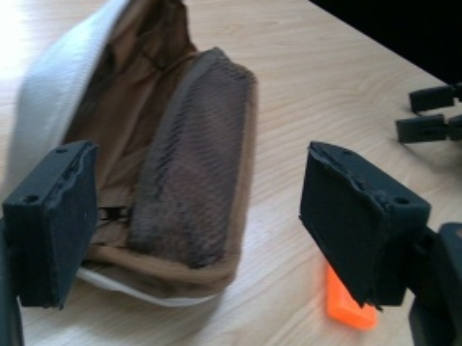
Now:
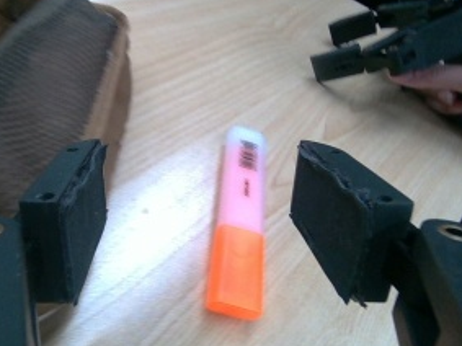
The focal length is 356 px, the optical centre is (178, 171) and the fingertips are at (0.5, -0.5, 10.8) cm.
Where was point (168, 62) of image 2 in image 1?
[275, 113]
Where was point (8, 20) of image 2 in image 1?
[155, 67]
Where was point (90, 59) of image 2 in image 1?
[235, 106]
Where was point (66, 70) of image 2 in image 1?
[222, 114]
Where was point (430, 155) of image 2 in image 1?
out of view
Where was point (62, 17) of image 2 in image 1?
[214, 71]
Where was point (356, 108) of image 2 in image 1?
[436, 170]
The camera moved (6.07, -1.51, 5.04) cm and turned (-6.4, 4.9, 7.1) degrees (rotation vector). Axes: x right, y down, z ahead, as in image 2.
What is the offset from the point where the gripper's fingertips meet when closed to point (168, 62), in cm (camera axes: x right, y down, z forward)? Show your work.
Same point in image 1: (275, 113)
Lens distortion: small
Without the rotation = (275, 113) rotated by (6.4, -4.9, -7.1) degrees = (235, 63)
Shift in x = 235 - 168 = 67 px
Pixels from centre = 235 - 178 = 57 px
Depth = (focal length * move right - pixels from centre * move ahead) / shift = (356 * 6.07 - 57 * 5.04) / 67 = (2160.92 - 287.28) / 67 = 1873.64 / 67 = 28.0 cm
Right of the camera = (x - centre x) * depth / focal length = (168 - 178) * 28.0 / 356 = -0.8 cm
Down from the camera = (y - centre y) * depth / focal length = (62 - 171) * 28.0 / 356 = -8.6 cm
Offset = (right, down, depth) - fingertips = (-0.8, -8.6, 28.0) - (0.5, -0.5, 10.8) = (-1.3, -8.1, 17.2) cm
Would closing now pinch that exact spot? no
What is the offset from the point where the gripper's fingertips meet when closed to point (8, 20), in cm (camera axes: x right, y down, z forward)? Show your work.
Same point in image 1: (155, 67)
Lens distortion: small
Without the rotation = (155, 67) rotated by (6.4, -4.9, -7.1) degrees = (107, 27)
Shift in x = 107 - 8 = 99 px
Pixels from centre = 107 - 178 = -71 px
Depth = (focal length * move right - pixels from centre * move ahead) / shift = (356 * 6.07 - (-71) * 5.04) / 99 = (2160.92 - (-357.84)) / 99 = 2518.76 / 99 = 25.4 cm
Right of the camera ~ -12.2 cm
Down from the camera ~ -11.0 cm
Offset = (right, down, depth) - fingertips = (-12.2, -11.0, 25.4) - (0.5, -0.5, 10.8) = (-12.7, -10.5, 14.6) cm
Would closing now pinch that exact spot? no
